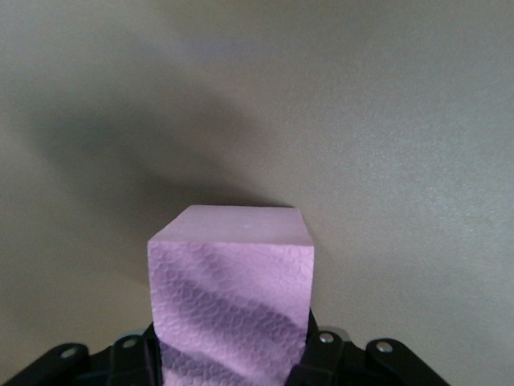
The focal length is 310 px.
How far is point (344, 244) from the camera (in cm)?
17.5
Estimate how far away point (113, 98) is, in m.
0.18
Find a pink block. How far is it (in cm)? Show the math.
Position in the image: (230, 267)
Endpoints: (151, 295), (310, 295)
Apparent size = 310 - 151 = 159 px
Actual size: about 6.0 cm
Distance from the camera = focal length * actual size / apparent size = 310 * 6.0 / 159 = 11.7 cm
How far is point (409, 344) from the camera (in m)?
0.18
